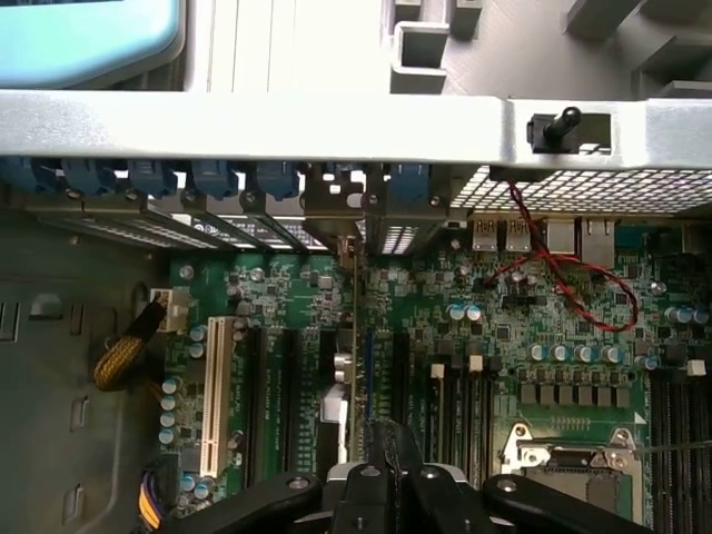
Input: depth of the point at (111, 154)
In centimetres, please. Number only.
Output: 10.6
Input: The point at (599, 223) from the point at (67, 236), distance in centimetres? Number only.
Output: 24.7
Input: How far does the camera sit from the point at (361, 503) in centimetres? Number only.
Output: 8.6
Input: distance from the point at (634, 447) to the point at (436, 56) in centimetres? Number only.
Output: 24.7
